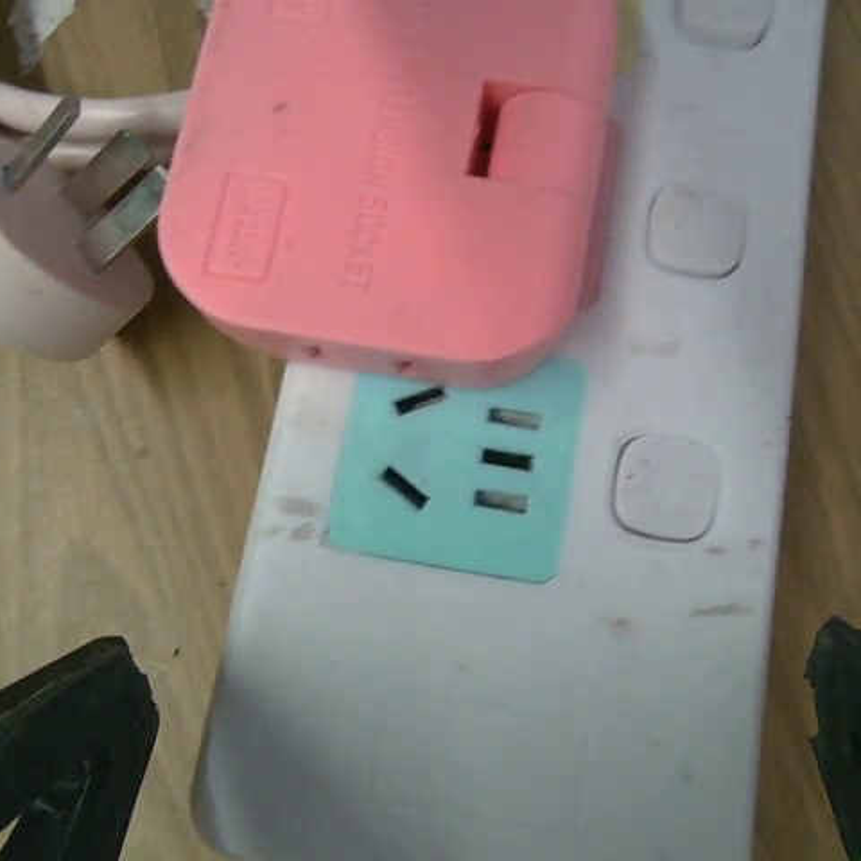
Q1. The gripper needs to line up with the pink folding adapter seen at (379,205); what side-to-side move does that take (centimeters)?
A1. It's 1.3 cm left.

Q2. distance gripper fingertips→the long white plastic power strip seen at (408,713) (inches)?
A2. The fingertips are 0.5 in from the long white plastic power strip seen at (408,713).

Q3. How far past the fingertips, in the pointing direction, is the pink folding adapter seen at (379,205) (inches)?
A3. Roughly 1.0 in ahead of the tips.

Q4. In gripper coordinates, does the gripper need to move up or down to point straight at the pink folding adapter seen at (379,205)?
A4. To aim directly at the pink folding adapter seen at (379,205), the end effector must shift, in its own frame, up.

